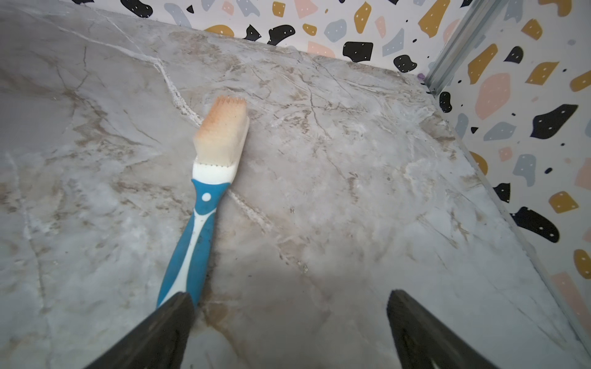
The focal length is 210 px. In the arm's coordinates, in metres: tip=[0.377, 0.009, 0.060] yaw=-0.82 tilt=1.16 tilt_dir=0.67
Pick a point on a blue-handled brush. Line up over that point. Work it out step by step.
Blue-handled brush: at (210, 178)
Where the gripper would land: (279, 318)
Offset right in the image: about -0.061 m
Offset up in the image: about 0.084 m
Image right, in the arm's axes = (cos(yaw), sin(yaw)) = (cos(-0.82), sin(-0.82)) = (0.682, -0.731)
Image up, in the arm's axes = (-sin(yaw), cos(yaw)) = (0.731, 0.682)
Move = offset right * image right + offset up * image up = -0.061 * (0.682, -0.731) + 0.084 * (0.731, 0.682) = (0.020, 0.102) m
Target = tip + move = (0.377, 0.009) + (0.020, 0.102) = (0.397, 0.111) m
Distance to move = sqrt(0.020^2 + 0.102^2) = 0.104 m
Already lined up (within 0.02 m)? 0.104 >= 0.02, so no
